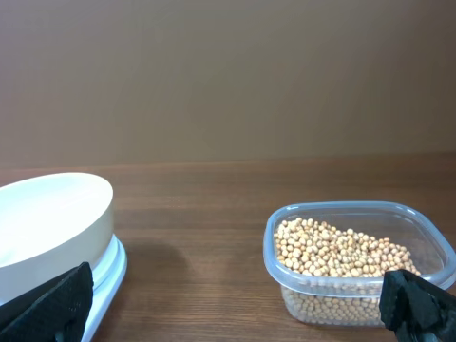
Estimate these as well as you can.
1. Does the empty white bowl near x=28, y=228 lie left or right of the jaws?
left
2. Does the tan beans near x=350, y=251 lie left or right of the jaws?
right
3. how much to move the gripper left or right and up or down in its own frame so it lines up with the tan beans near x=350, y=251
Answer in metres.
0.106 m right, 0.128 m down
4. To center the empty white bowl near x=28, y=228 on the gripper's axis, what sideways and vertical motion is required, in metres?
0.259 m left, 0.144 m down
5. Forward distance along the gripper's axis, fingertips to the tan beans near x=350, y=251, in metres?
approx. 0.174 m
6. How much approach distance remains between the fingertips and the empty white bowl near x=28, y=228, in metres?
approx. 0.231 m
